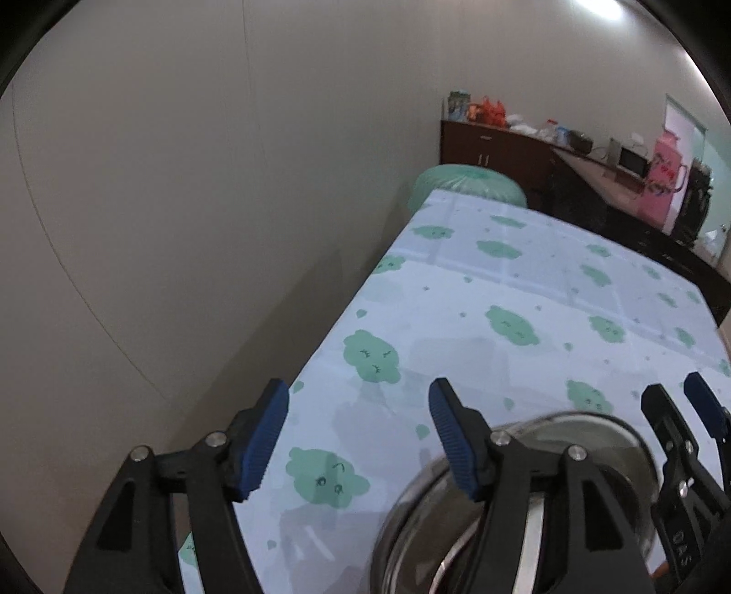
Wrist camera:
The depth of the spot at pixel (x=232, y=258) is 457 mm.
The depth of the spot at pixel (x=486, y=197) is 987 mm.
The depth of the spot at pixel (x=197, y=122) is 291 mm.
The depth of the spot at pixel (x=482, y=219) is 447 mm.
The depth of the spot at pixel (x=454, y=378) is 239 mm.
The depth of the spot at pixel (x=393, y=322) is 291 mm.
